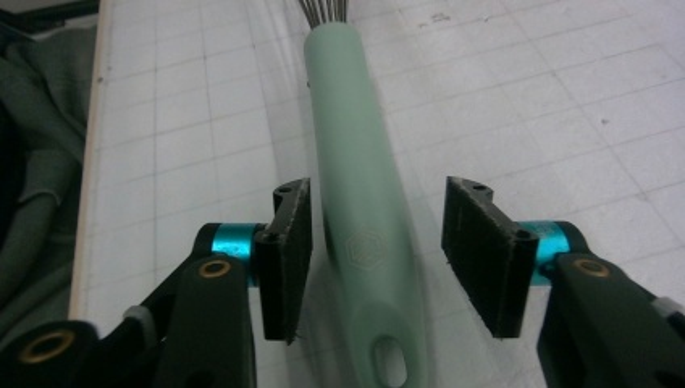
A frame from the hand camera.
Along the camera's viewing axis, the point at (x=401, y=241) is 8.3 centimetres out.
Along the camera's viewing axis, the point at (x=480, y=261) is 7.6 centimetres out.
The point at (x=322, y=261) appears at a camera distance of 11.6 centimetres.
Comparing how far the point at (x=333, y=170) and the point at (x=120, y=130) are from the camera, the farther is the point at (x=120, y=130).
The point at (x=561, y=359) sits 6.3 centimetres from the camera.
